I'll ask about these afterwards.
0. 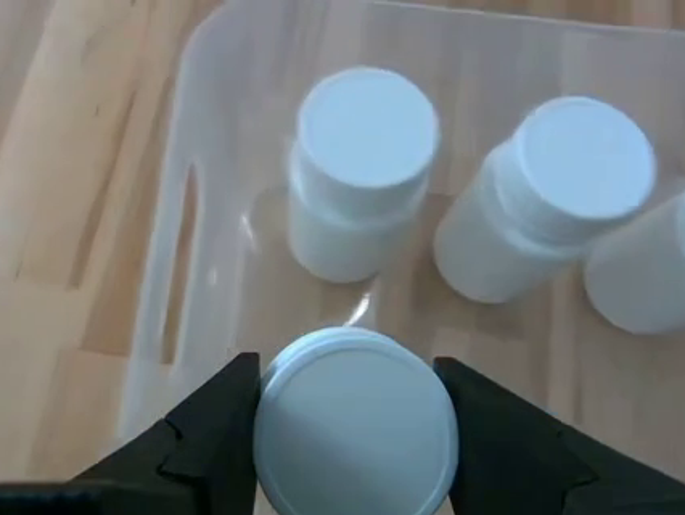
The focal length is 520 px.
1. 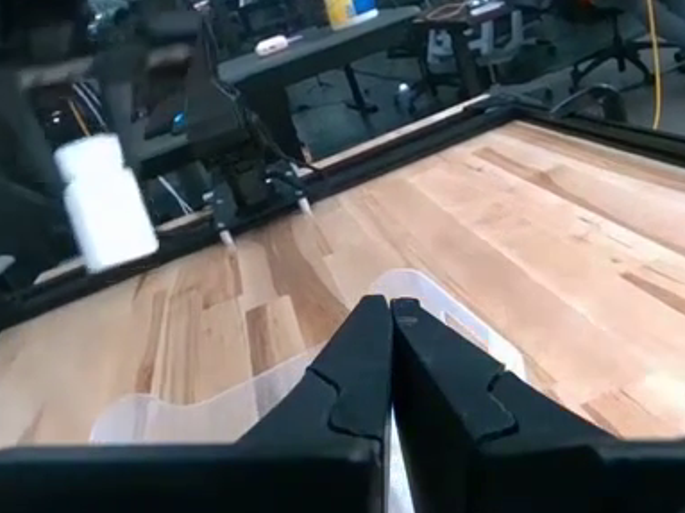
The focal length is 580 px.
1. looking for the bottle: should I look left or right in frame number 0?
right
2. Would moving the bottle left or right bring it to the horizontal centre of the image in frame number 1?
right
